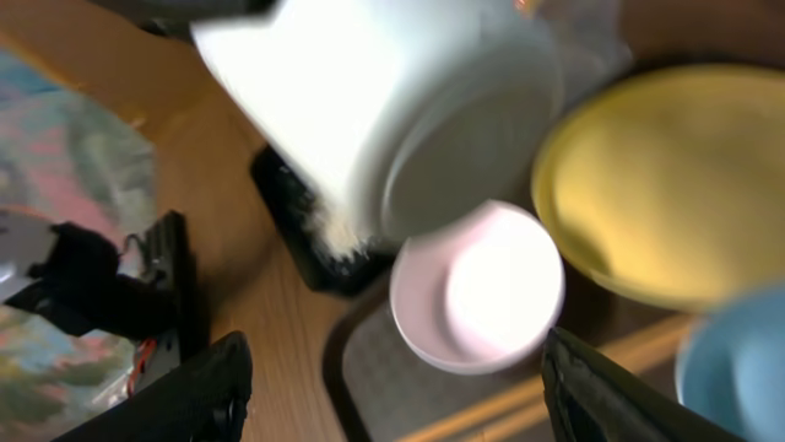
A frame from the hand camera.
Right or left: which way to slide the gripper toward the blue bowl located at (731, 356)?
right
To get my fingers lined up with the yellow plate located at (658, 186), which way and how far do I move sideways, in centimetres?
right: 19.3 centimetres
What's the along-axis gap between the gripper tips and the yellow plate located at (658, 186), in centimetres?
19.8 centimetres
Along the approach axis only, how far from the fingertips to the blue bowl located at (731, 356), in centimetres?
8.2 centimetres
